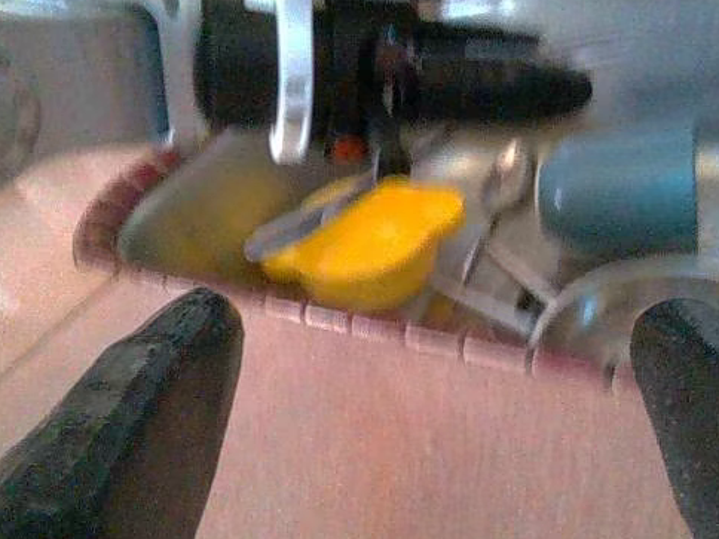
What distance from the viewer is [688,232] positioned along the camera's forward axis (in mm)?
328

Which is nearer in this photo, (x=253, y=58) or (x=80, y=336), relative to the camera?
(x=253, y=58)

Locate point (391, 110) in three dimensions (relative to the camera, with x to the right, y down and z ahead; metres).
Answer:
(0.011, -0.052, 0.199)

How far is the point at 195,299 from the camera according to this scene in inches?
3.64

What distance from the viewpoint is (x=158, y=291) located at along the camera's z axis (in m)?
0.246

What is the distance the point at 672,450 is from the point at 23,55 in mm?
174

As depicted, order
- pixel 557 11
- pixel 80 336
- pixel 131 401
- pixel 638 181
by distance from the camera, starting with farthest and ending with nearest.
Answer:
pixel 557 11 > pixel 638 181 > pixel 80 336 > pixel 131 401

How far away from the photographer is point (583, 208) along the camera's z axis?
0.356 metres

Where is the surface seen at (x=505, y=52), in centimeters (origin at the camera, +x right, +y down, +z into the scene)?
(5.0, -7.4, 20.5)

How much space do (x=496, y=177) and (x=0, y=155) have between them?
0.375 metres

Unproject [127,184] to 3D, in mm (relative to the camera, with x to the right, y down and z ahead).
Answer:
(-133, -49, 355)

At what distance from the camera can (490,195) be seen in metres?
0.473

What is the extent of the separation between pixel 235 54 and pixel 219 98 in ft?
0.048

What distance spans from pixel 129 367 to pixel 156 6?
13.7 centimetres

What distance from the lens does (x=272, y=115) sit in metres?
0.197

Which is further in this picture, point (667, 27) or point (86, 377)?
point (667, 27)

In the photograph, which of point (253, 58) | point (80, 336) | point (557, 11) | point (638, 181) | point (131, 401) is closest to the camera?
point (131, 401)

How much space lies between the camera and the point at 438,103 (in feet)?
0.654

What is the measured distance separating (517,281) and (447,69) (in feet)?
0.768

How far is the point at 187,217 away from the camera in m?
0.368

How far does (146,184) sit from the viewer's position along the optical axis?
1.171 ft

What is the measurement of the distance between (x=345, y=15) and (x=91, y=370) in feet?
0.478

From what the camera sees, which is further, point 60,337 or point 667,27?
point 667,27
